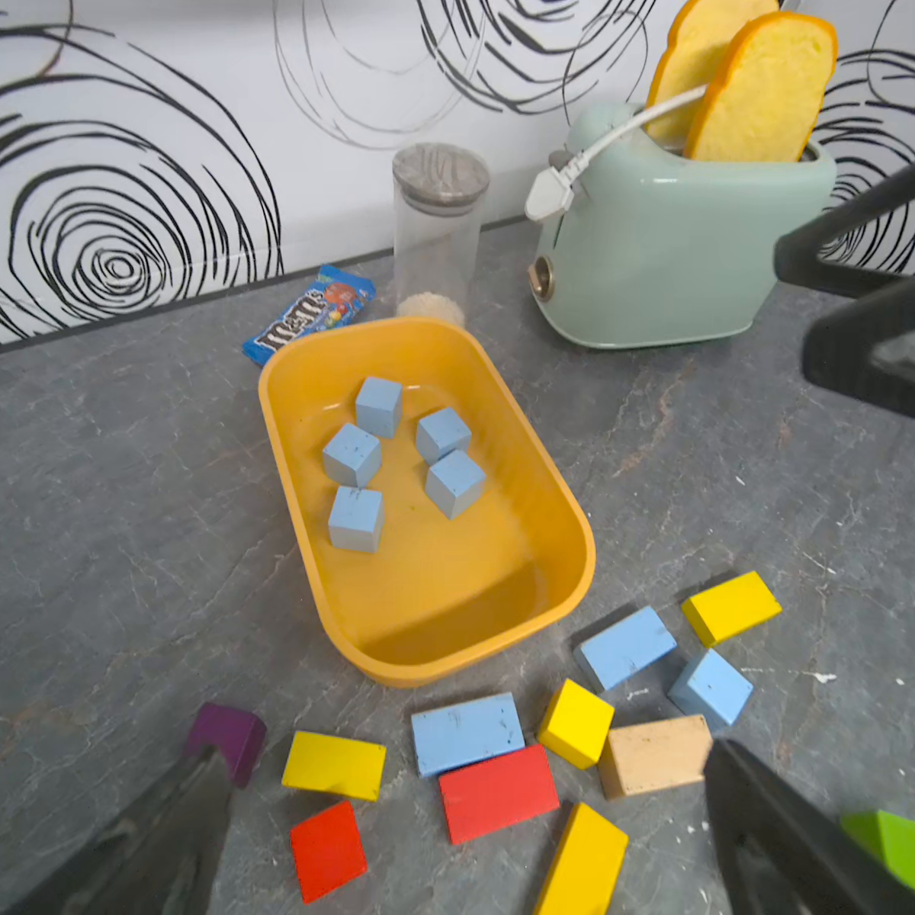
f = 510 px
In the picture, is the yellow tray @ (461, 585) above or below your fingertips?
Above.

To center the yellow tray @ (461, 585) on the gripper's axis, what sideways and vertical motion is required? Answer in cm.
Left: 0.2 cm and down: 13.9 cm.

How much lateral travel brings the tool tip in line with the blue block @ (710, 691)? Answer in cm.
Right: 14.4 cm.

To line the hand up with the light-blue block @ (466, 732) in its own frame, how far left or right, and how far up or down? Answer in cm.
Right: 0.1 cm and down: 16.7 cm.

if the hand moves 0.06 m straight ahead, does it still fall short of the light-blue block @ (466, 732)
Yes.

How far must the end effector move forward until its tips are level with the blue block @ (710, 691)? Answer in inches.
5.9 in.

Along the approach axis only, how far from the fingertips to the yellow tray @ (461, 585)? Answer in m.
0.211 m.

